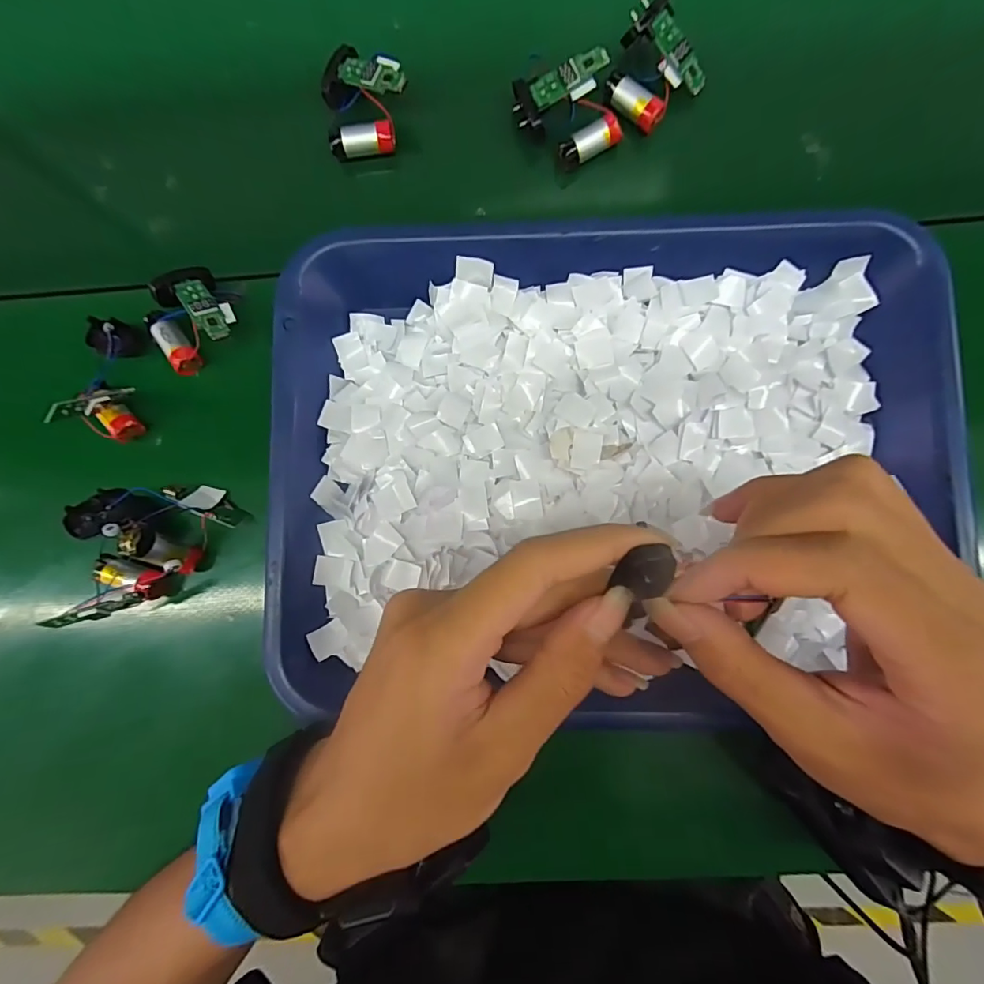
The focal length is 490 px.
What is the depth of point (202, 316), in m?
0.263
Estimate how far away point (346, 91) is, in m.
0.272
